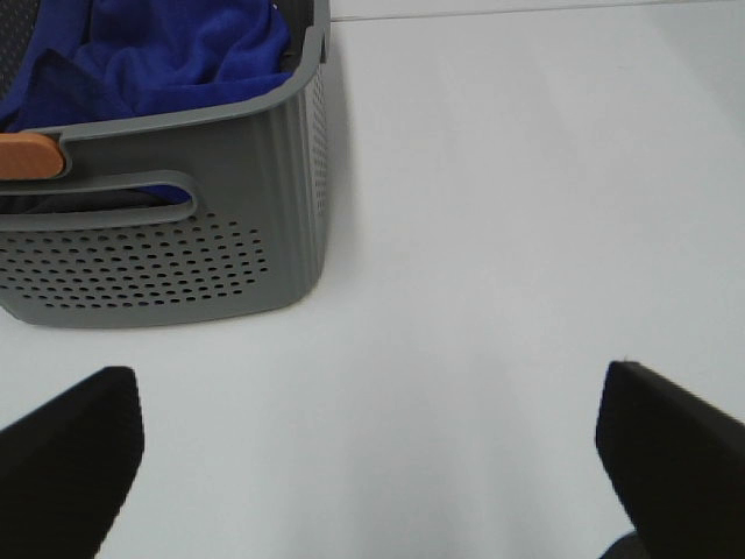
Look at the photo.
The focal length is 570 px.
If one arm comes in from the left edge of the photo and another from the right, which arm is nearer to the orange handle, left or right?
left
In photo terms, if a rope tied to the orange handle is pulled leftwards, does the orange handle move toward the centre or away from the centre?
away from the centre
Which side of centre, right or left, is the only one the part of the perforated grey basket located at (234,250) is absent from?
right
